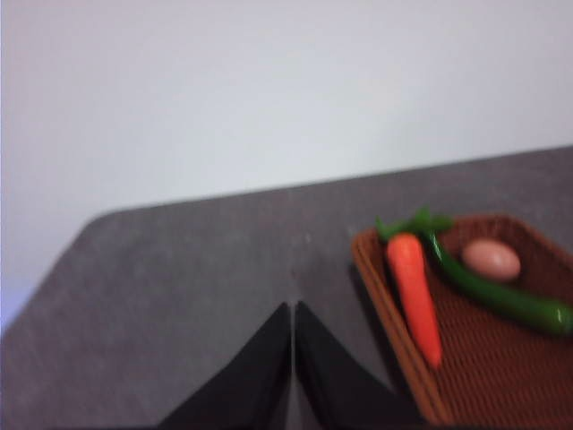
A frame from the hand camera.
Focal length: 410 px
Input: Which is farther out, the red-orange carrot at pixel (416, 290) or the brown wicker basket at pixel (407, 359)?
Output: red-orange carrot
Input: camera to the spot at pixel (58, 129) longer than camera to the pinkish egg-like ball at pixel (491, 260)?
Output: yes
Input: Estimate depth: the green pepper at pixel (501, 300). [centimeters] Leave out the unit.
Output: 38.9
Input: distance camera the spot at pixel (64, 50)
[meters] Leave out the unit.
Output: 0.625
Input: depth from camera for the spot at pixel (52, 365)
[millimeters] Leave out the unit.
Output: 427
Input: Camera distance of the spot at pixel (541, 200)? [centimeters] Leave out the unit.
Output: 62.0
